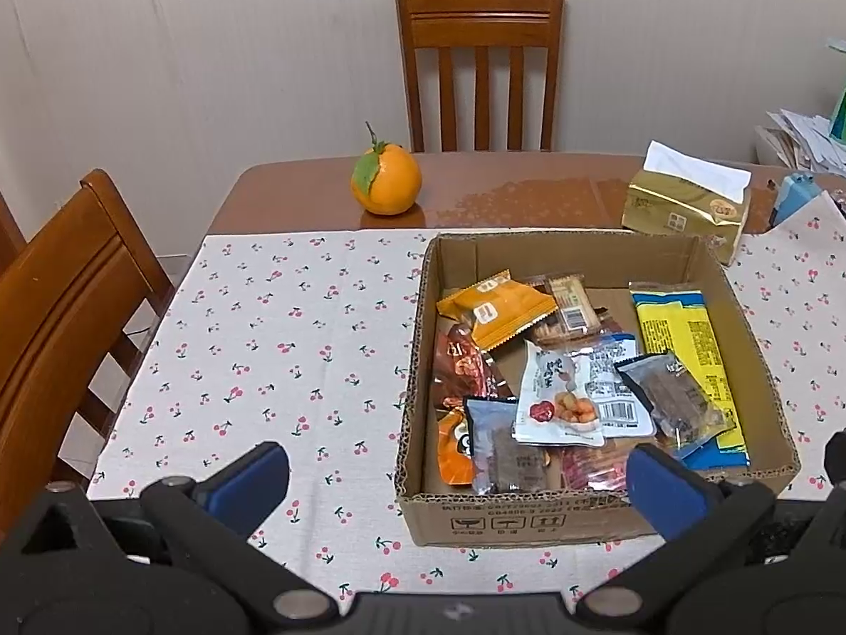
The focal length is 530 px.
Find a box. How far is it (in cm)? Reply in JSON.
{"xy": [663, 204], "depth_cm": 51.3}
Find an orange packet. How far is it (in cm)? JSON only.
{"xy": [497, 308], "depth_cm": 39.9}
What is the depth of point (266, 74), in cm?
118.4
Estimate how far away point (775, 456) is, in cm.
29.7
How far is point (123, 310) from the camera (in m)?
0.502
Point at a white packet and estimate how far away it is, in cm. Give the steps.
Location: (556, 410)
Edges: (519, 391), (592, 400)
Size in the image = sqrt((592 - 519)**2 + (400 - 391)**2) = 74 px
Real size ~ 5.1 cm
Depth = focal length * real size / size in the image = 530 * 5.1 / 74 = 36.5 cm
